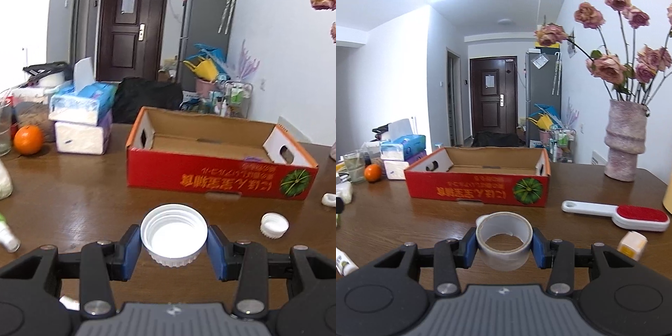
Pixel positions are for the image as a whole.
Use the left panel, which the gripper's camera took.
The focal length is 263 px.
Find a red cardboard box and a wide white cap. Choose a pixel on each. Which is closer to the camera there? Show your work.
Red cardboard box: at (222, 179), depth ≈ 41.5 cm
Wide white cap: at (174, 238), depth ≈ 14.7 cm
Comparison: 14.7 < 41.5
Closer to the camera: wide white cap
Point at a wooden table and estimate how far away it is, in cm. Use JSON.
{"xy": [77, 198], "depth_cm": 37.6}
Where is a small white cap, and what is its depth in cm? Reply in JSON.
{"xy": [274, 225], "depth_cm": 34.8}
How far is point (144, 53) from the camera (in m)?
4.37
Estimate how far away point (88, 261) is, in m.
0.09
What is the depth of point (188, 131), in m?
0.61
